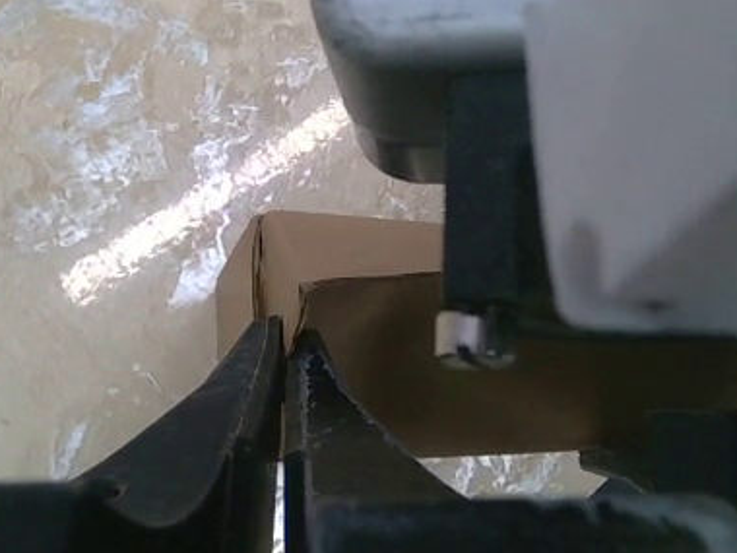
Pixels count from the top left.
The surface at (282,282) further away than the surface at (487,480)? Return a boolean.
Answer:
False
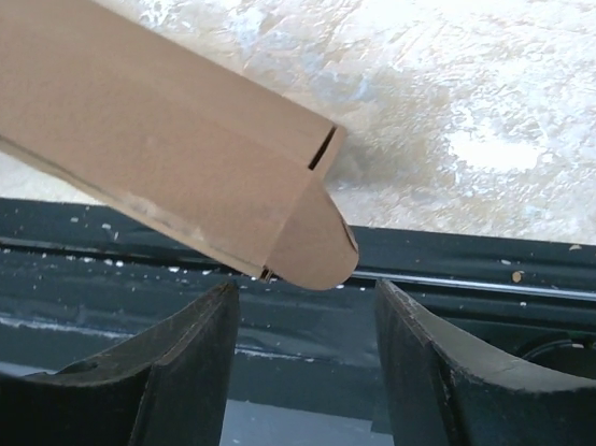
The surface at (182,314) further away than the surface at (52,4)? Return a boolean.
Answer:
False
